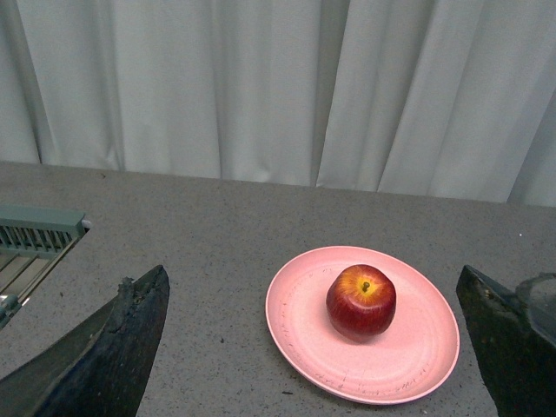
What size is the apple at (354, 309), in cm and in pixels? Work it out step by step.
Physical span ≈ 8.1 cm
Edge pixels: (335, 329), (386, 278)
Span in the image = √((386 − 335)² + (329 − 278)²) = 72 px
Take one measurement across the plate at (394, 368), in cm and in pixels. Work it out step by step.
Physical span ≈ 22.3 cm
Edge pixels: (273, 280), (452, 370)
Span in the image = √((452 − 273)² + (370 − 280)²) = 200 px
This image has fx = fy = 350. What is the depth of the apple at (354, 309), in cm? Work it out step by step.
Distance = focal length × physical span ÷ span in the image = 350 × 8.1 ÷ 72 = 39.4 cm
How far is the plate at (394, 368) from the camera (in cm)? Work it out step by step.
Distance = focal length × physical span ÷ span in the image = 350 × 22.3 ÷ 200 = 39.0 cm
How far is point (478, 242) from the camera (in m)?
0.595
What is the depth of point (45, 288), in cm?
46.5
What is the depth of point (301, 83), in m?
0.610
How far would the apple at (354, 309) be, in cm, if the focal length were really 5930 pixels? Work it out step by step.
Distance = focal length × physical span ÷ span in the image = 5930 × 8.1 ÷ 72 = 667.1 cm
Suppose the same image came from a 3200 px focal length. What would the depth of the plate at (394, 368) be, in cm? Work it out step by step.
Distance = focal length × physical span ÷ span in the image = 3200 × 22.3 ÷ 200 = 356.8 cm
